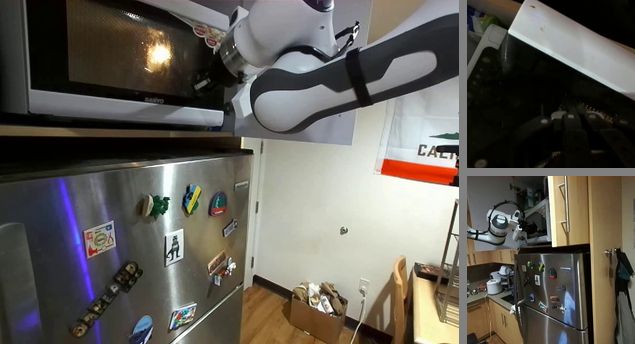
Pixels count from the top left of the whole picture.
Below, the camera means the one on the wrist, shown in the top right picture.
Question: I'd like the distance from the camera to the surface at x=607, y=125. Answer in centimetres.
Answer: 11.9cm

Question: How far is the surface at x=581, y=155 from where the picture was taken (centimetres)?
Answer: 8.4cm

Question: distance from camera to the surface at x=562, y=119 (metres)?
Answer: 0.126m

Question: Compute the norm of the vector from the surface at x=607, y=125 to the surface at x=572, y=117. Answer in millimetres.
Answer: 22mm

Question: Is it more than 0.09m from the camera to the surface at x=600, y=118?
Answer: Yep

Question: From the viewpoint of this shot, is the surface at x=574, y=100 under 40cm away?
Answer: Yep

